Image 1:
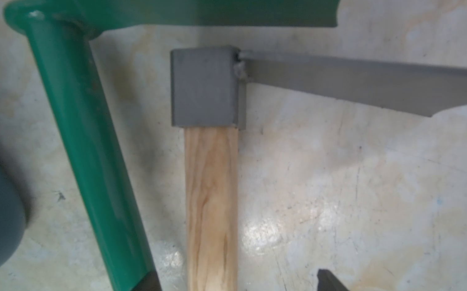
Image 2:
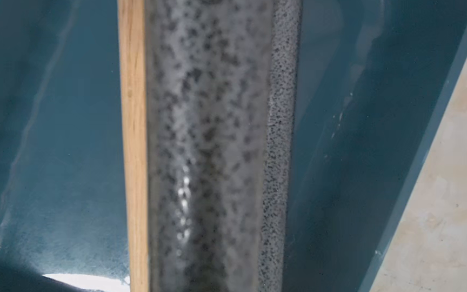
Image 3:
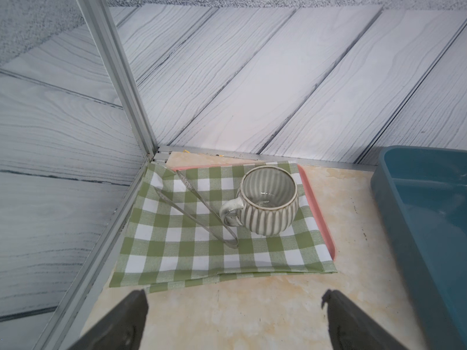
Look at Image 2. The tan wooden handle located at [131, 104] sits 202 millimeters from the camera.
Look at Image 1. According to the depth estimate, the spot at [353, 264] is 137 millimeters from the camera.
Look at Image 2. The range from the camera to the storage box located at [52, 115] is 239 millimeters.
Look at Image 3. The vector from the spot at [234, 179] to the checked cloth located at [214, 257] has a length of 145 millimeters.
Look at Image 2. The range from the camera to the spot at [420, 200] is 316 millimeters.
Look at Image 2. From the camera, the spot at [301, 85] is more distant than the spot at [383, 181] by 37 millimeters.
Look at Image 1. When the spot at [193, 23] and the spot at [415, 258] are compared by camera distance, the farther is the spot at [415, 258].
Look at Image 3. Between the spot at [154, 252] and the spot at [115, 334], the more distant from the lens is the spot at [154, 252].
